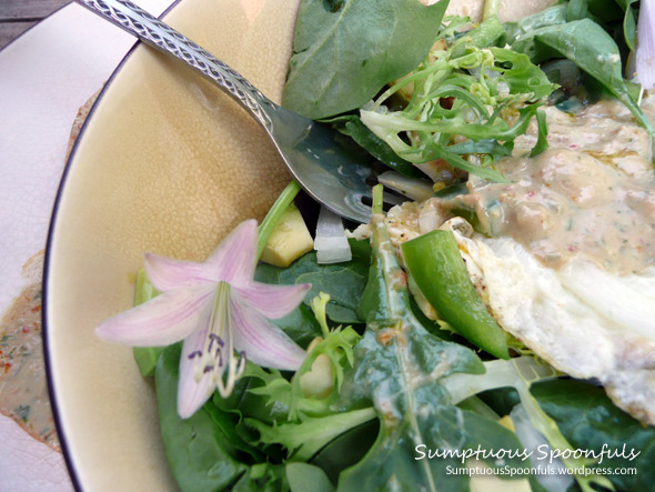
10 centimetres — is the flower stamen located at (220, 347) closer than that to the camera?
no

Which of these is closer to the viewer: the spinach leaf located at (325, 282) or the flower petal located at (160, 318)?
the flower petal

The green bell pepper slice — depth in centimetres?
23.0 centimetres

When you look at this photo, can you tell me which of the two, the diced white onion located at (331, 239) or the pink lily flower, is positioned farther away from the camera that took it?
the diced white onion

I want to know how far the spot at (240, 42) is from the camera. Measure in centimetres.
28.7 centimetres

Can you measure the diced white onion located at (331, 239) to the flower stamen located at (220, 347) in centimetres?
7.7 centimetres

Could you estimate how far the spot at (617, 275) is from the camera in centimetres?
23.5 centimetres

